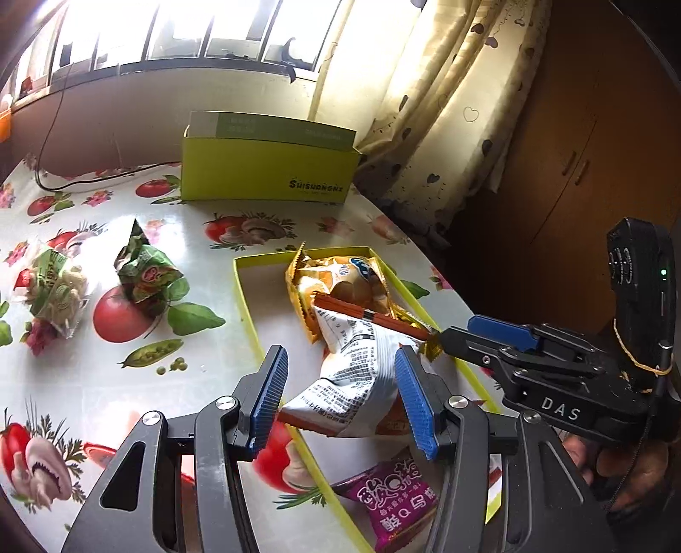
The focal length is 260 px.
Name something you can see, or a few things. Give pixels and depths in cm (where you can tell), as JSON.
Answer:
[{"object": "orange bag", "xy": [341, 281], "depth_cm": 19.4}, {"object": "shallow yellow-green tray", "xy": [245, 294]}, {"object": "purple packet", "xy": [396, 498], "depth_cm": 11.2}, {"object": "yellow-green box", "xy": [268, 170], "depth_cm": 34.4}, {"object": "white-and-orange bag", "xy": [353, 366], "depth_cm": 12.6}]

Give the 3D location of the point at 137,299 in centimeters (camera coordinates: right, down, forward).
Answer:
(-17.9, 1.2, 18.3)

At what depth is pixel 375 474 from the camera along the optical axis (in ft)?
0.41

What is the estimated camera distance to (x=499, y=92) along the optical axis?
0.53 metres

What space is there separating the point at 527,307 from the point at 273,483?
37.05 inches

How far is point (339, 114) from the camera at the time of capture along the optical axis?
465 mm

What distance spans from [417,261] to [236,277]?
260mm

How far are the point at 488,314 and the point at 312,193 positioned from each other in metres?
0.82

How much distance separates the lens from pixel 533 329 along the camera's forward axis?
15.6 cm

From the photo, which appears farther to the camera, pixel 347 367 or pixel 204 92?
pixel 204 92

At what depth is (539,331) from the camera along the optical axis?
15.3 cm

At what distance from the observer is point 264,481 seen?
0.419 ft

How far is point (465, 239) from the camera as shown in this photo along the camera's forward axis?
92.9 centimetres

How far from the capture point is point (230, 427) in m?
0.07

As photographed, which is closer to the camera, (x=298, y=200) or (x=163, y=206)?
(x=163, y=206)

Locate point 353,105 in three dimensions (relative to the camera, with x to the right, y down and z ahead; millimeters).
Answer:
(30, -378, 453)

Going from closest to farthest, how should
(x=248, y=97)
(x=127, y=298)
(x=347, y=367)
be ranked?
(x=347, y=367), (x=127, y=298), (x=248, y=97)

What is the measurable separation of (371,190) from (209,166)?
56.4cm
